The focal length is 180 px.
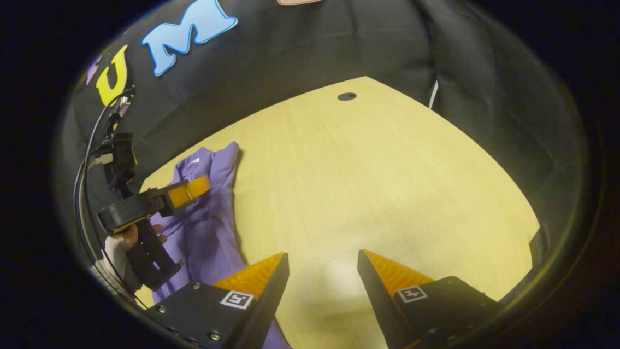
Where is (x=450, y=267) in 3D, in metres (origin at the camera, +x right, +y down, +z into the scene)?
(0.166, 0.126, 0.128)

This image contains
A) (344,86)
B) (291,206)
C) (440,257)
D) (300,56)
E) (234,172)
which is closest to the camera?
(440,257)

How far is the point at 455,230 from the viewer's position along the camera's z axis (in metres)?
0.154

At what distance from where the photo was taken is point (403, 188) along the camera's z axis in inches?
8.71

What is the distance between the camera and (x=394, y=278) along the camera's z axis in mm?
86

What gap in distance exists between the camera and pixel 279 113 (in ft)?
1.604

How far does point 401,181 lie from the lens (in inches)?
9.04

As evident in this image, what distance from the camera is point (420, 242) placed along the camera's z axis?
166mm

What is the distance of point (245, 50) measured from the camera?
36.6 centimetres

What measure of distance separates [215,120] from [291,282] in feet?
1.947

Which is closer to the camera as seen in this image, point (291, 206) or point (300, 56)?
point (291, 206)

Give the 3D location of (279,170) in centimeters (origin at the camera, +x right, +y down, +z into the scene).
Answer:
(-5.7, -0.9, 32.6)

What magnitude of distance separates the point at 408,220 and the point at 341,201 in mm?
98

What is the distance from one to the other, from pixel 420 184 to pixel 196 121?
679 millimetres

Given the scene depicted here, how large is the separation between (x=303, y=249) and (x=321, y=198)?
8.9 cm

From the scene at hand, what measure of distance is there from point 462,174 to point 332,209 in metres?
0.214

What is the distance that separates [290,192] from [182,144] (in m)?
0.582

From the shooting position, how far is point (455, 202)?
0.580 ft

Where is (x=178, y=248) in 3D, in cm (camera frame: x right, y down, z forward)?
(-26.2, 16.4, 24.3)

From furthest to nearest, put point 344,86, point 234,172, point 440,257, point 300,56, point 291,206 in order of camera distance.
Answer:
1. point 344,86
2. point 300,56
3. point 234,172
4. point 291,206
5. point 440,257

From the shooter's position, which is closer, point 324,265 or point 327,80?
point 324,265

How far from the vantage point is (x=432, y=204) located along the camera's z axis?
0.620 feet
